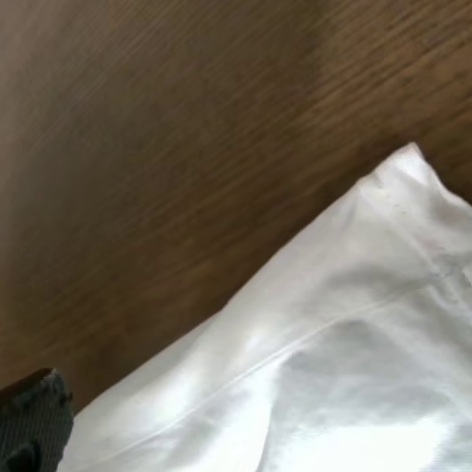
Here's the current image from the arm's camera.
Q1. To get the white cloth at x=335, y=384 out of the picture by the longest sideways route, do I slide it left or right?
A1. Left

Q2. Pushing the white cloth at x=335, y=384 from its right side in the image, would it travel toward the middle or the edge of the photo?
A2. The middle

